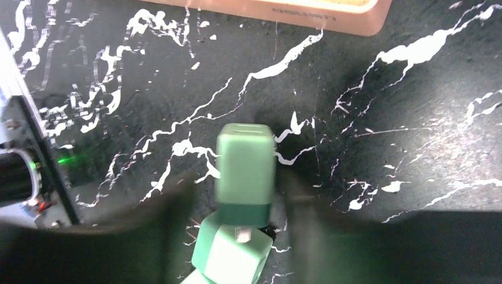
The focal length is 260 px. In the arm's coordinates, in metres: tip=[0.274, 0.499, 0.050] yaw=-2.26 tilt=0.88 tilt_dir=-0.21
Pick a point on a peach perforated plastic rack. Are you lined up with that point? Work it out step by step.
Peach perforated plastic rack: at (354, 17)
Going straight down, the gripper lands at: (258, 166)
Gap right in the picture ≈ 0.063 m
Gap up in the picture ≈ 0.074 m
Picture right, in the arm's axes = (cos(yaw), sin(yaw)) = (cos(-2.26), sin(-2.26)) = (-0.636, -0.772)
Picture up, in the arm's axes = (-sin(yaw), cos(yaw)) = (0.772, -0.636)
Move = gap right × picture right + gap up × picture up = 0.063 × (-0.636, -0.772) + 0.074 × (0.772, -0.636) = (0.017, -0.096) m
Target = tip + move = (0.274, 0.499) + (0.017, -0.096) = (0.291, 0.403) m
Distance to move = √(0.017² + (-0.096)²) = 0.097 m
Lined up (within 0.02 m)? 0.097 ≥ 0.02, so no
